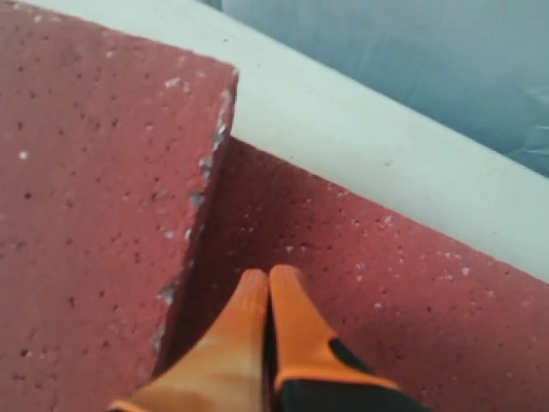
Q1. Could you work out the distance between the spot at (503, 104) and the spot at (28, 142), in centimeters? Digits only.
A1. 23

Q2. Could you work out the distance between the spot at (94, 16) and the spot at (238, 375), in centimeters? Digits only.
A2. 22

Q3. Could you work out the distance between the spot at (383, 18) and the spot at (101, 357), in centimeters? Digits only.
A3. 20

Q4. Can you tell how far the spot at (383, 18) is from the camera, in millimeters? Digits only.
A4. 220

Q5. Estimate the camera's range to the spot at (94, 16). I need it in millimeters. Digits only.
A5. 224

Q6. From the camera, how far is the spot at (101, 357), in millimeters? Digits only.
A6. 102

